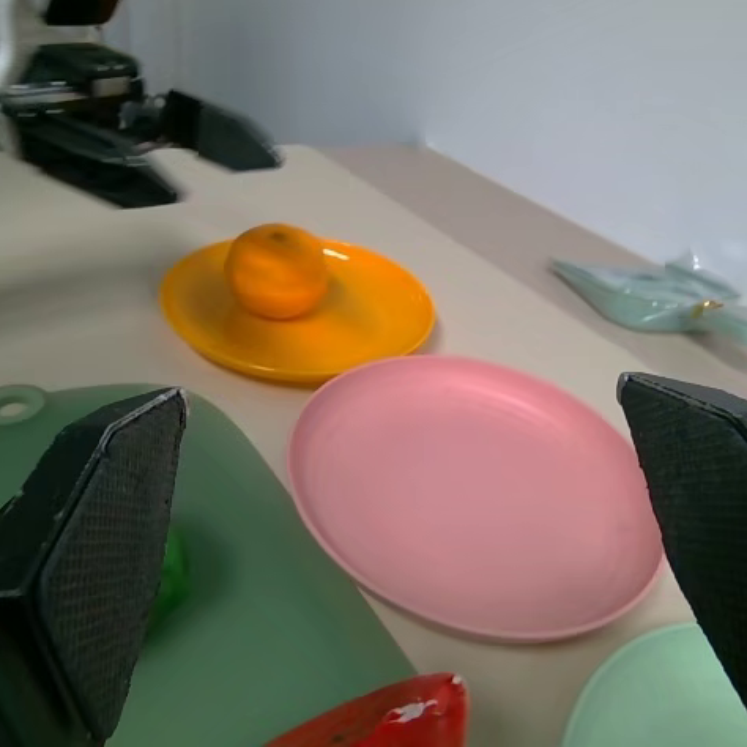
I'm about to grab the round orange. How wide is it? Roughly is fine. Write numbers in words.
Seventy-four millimetres.
